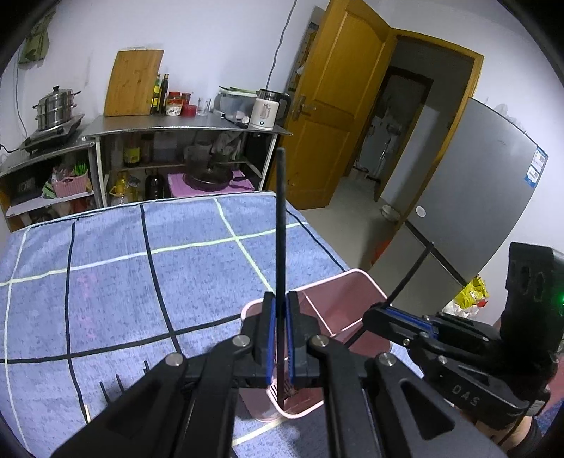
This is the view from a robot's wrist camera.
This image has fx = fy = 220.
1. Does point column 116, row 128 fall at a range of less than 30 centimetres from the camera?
No
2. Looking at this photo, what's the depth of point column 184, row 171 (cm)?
129
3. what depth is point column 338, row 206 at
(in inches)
91
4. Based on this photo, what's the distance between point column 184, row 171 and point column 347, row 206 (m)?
1.79
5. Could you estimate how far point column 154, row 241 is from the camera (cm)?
34
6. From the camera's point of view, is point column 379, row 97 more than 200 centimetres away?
Yes
